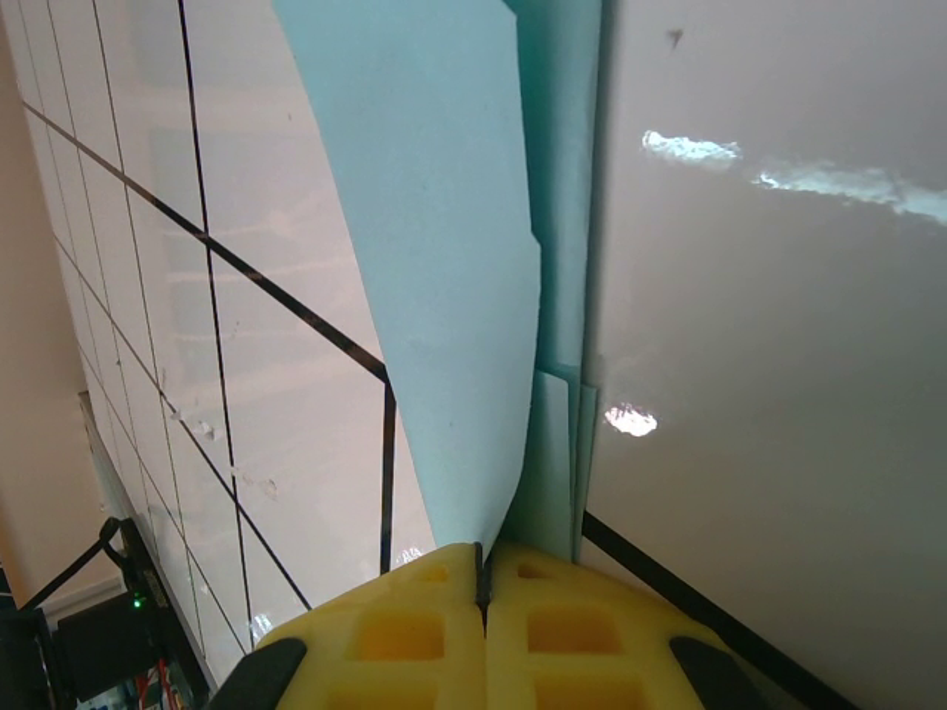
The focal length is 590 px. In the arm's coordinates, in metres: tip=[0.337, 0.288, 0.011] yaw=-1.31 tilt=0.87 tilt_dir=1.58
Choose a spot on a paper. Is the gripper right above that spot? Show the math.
Paper: pixel (412, 80)
Spot straight below the gripper: (503, 567)
Gap right in the image ≈ -0.007 m
Gap up in the image ≈ 0.073 m
Image right, in the arm's axes = (cos(yaw), sin(yaw)) = (cos(-1.31), sin(-1.31)) = (0.258, -0.966)
Image up, in the arm's axes = (-sin(yaw), cos(yaw)) = (0.966, 0.258)
Move = gap right · image right + gap up · image up = -0.007 · (0.258, -0.966) + 0.073 · (0.966, 0.258) = (0.069, 0.026) m
New position = tip + move = (0.337, 0.288) + (0.069, 0.026) = (0.406, 0.314) m
Distance to move = √(0.069² + 0.026²) = 0.074 m
Lined up (within 0.02 m)? 0.074 ≥ 0.02, so no
